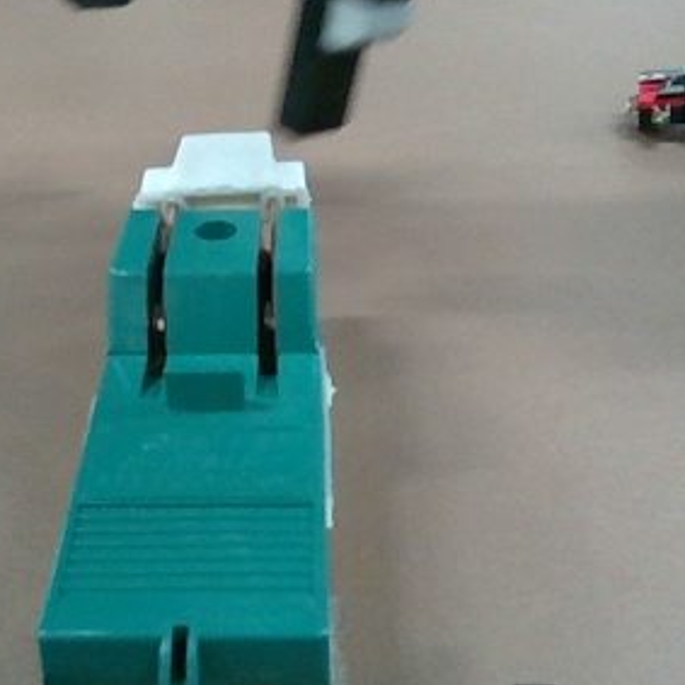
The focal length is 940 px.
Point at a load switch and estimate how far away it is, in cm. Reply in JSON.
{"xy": [197, 497], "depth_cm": 15.6}
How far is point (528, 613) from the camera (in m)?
0.173
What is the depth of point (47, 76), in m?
0.415
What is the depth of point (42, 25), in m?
0.475
